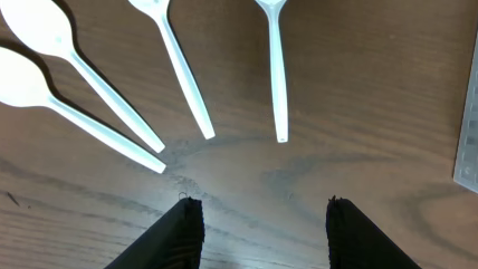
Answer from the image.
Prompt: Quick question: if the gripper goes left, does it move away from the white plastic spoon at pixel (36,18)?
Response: No

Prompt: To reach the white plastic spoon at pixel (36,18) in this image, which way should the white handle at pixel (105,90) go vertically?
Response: Up

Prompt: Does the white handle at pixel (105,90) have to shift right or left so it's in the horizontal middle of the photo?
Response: Right

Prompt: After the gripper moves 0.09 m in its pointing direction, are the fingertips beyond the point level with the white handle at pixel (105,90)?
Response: No

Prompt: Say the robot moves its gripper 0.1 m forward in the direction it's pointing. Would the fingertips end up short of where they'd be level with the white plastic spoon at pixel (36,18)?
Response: Yes

